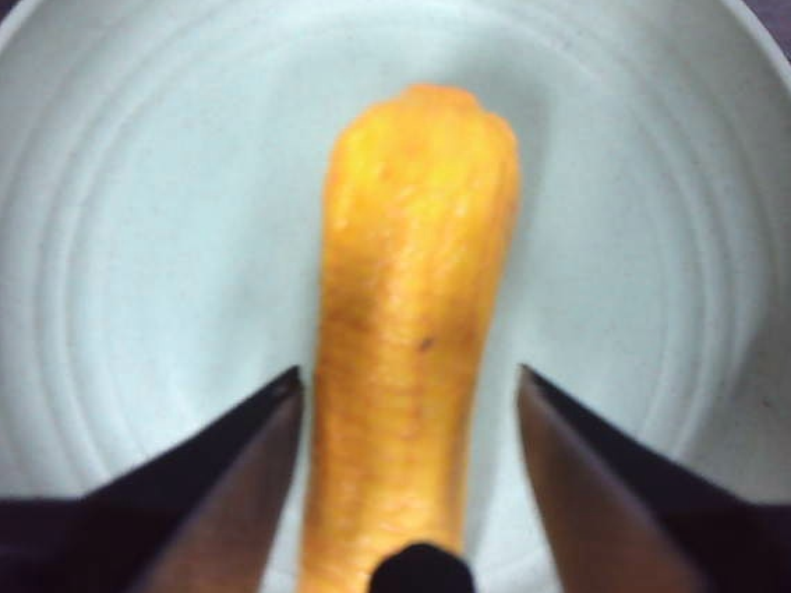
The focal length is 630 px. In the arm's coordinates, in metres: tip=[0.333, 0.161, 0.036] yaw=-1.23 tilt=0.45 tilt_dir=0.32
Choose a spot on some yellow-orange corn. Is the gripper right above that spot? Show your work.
Yellow-orange corn: at (415, 306)
Where the gripper would land: (410, 381)
Gap right in the image ≈ -0.001 m
Gap up in the image ≈ 0.016 m
Image right, in the arm's axes = (cos(yaw), sin(yaw)) = (cos(-1.23), sin(-1.23)) = (0.334, -0.942)
Image up, in the arm's axes = (-sin(yaw), cos(yaw)) = (0.942, 0.334)
Move = gap right × image right + gap up × image up = -0.001 × (0.334, -0.942) + 0.016 × (0.942, 0.334) = (0.015, 0.006) m
Goal = tip + move = (0.333, 0.161) + (0.015, 0.006) = (0.348, 0.167) m
Distance to move = √(0.015² + 0.006²) = 0.016 m
Lined up (within 0.02 m)? 0.016 < 0.02, so yes
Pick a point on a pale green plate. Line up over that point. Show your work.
Pale green plate: at (137, 207)
Where the gripper would land: (410, 381)
Gap right in the image ≈ -0.068 m
Gap up in the image ≈ 0.040 m
Image right, in the arm's axes = (cos(yaw), sin(yaw)) = (cos(-1.23), sin(-1.23)) = (0.334, -0.942)
Image up, in the arm's axes = (-sin(yaw), cos(yaw)) = (0.942, 0.334)
Move = gap right × image right + gap up × image up = -0.068 × (0.334, -0.942) + 0.040 × (0.942, 0.334) = (0.015, 0.077) m
Goal = tip + move = (0.333, 0.161) + (0.015, 0.077) = (0.348, 0.238) m
Distance to move = √(0.015² + 0.077²) = 0.078 m
Lined up before the move (within 0.02 m)? 0.078 ≥ 0.02, so no
